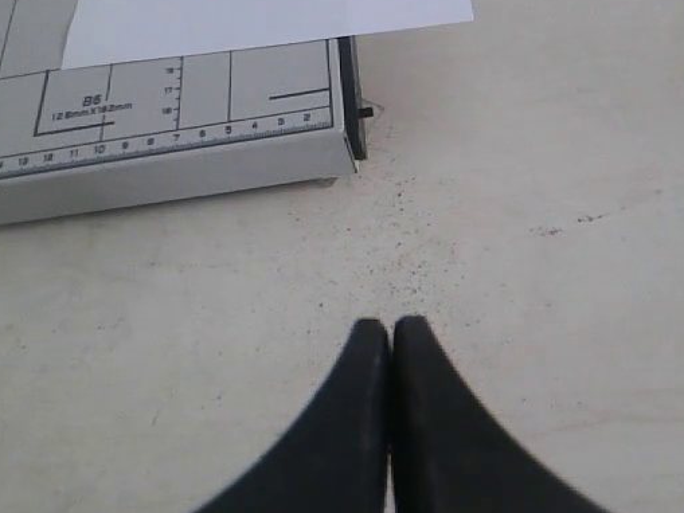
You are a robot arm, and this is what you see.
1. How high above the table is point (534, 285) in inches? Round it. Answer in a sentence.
Point (534, 285) is 0 in above the table.
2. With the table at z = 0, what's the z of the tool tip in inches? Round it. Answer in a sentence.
The tool tip's height over the table is 4 in.
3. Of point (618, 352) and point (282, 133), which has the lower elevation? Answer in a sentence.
Of point (618, 352) and point (282, 133), point (618, 352) is lower.
